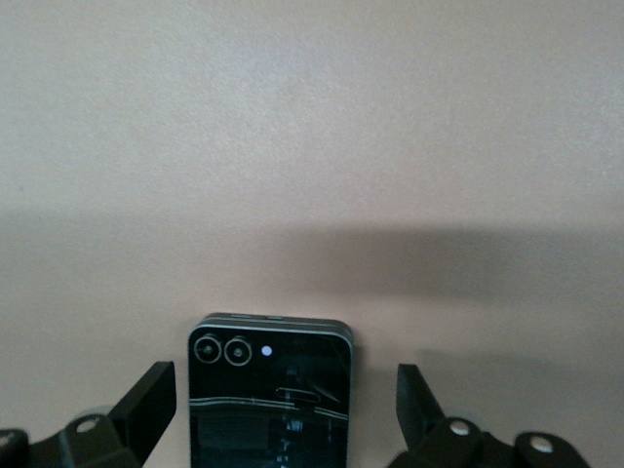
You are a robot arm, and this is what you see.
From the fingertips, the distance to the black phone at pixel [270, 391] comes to 11 mm.
